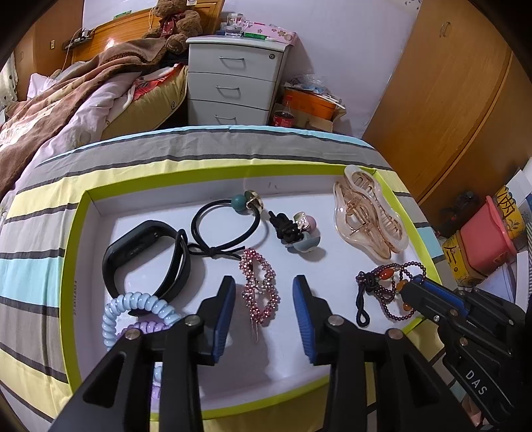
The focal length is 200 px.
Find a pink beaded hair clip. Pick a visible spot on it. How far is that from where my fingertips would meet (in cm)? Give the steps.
Where the fingertips would meet: pixel (262, 281), depth ~ 13.1 cm
Pink beaded hair clip: pixel (253, 285), depth ~ 13.0 cm
Ahead = object depth - fingertip depth = 13.0 - 13.1 = -0.1 cm
Right of the fingertips ~ -0.6 cm
Down from the fingertips ~ 0.2 cm
Total distance = sqrt(ahead**2 + right**2 + down**2) = sqrt((-0.1)**2 + (-0.6)**2 + 0.2**2) = 0.6 cm
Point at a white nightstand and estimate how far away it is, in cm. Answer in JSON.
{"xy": [233, 78], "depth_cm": 66.8}
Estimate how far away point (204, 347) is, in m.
0.07
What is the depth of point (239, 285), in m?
0.13
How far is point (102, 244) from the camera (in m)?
0.12
